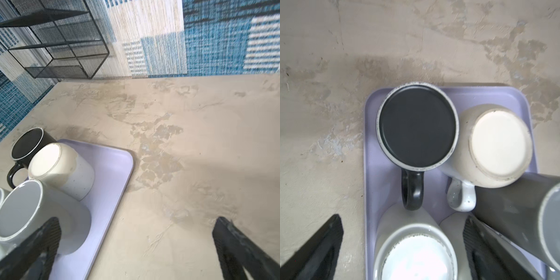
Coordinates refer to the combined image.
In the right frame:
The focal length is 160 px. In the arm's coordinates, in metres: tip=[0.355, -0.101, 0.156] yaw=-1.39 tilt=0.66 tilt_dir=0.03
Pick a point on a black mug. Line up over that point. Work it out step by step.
Black mug: pixel (417, 126)
Spot straight below the gripper: (392, 191)
Gap right in the picture: about 0.018 m
Gap up in the picture: about 0.067 m
Picture right, in the arm's axes = (cos(yaw), sin(yaw)) = (cos(-1.39), sin(-1.39)) = (0.180, -0.984)
Picture up, in the arm's axes = (-sin(yaw), cos(yaw)) = (0.984, 0.180)
Move = gap right * picture right + gap up * picture up = 0.018 * (0.180, -0.984) + 0.067 * (0.984, 0.180) = (0.069, -0.006) m
Goal = tip + move = (0.355, -0.101) + (0.069, -0.006) = (0.424, -0.107) m
Length of the move = sqrt(0.069^2 + (-0.006)^2) = 0.069 m
Already lined up (within 0.02 m)? 0.069 >= 0.02, so no
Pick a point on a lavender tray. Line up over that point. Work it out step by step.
Lavender tray: pixel (504, 97)
Spot straight below the gripper: (392, 191)
Gap right in the picture: about 0.190 m
Gap up in the picture: about 0.140 m
Picture right, in the arm's axes = (cos(yaw), sin(yaw)) = (cos(-1.39), sin(-1.39)) = (0.180, -0.984)
Picture up, in the arm's axes = (-sin(yaw), cos(yaw)) = (0.984, 0.180)
Move = gap right * picture right + gap up * picture up = 0.190 * (0.180, -0.984) + 0.140 * (0.984, 0.180) = (0.172, -0.162) m
Goal = tip + move = (0.355, -0.101) + (0.172, -0.162) = (0.527, -0.263) m
Length of the move = sqrt(0.172^2 + (-0.162)^2) = 0.236 m
Already lined up (within 0.02 m)? 0.236 >= 0.02, so no
